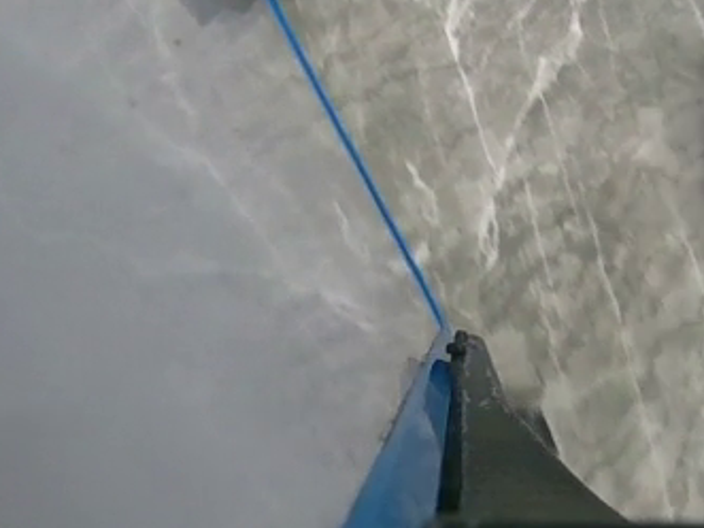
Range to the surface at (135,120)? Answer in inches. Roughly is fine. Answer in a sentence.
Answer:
The camera is separated from the surface at (135,120) by 8 inches.
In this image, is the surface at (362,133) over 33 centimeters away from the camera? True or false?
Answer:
false
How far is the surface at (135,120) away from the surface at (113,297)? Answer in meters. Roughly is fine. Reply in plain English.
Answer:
Straight-line distance, the surface at (135,120) to the surface at (113,297): 0.05 meters.
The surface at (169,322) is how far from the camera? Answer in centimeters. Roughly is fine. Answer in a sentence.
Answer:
The surface at (169,322) sits 19 centimeters from the camera.
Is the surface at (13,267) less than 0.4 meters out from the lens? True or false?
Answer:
true
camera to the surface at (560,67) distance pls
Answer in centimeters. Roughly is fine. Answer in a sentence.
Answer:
From the viewpoint of this photo, the surface at (560,67) is 26 centimeters away.
